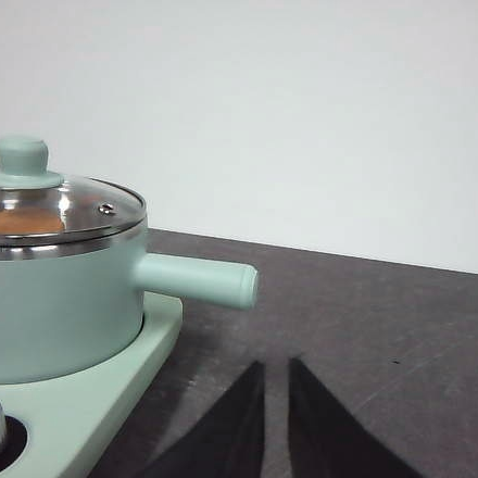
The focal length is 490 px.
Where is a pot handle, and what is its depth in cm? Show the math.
Position in the image: (221, 282)
Endpoints: (135, 268), (257, 288)
Size in the image = √((257 - 135)² + (288 - 268)²) = 124 px
True size ≈ 8.3 cm
Depth = focal length × true size / size in the image = 490 × 8.3 / 124 = 32.8 cm
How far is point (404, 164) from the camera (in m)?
0.70
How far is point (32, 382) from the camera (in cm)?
29.7
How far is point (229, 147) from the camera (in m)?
0.72
